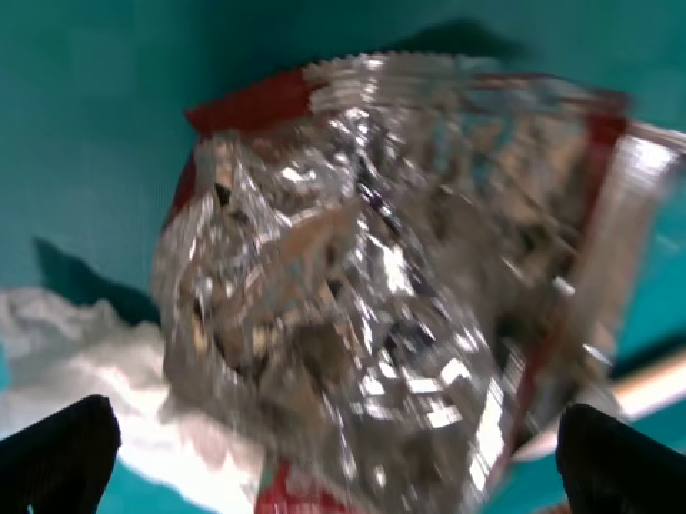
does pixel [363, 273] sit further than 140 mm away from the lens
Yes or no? No.
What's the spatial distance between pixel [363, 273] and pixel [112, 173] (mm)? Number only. 65
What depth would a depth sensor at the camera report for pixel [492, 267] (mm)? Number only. 100
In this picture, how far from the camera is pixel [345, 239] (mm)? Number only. 102
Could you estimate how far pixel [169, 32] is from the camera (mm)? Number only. 95
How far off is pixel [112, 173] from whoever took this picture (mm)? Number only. 110
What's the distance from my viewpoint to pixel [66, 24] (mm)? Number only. 93
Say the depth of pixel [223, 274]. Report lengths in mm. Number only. 106
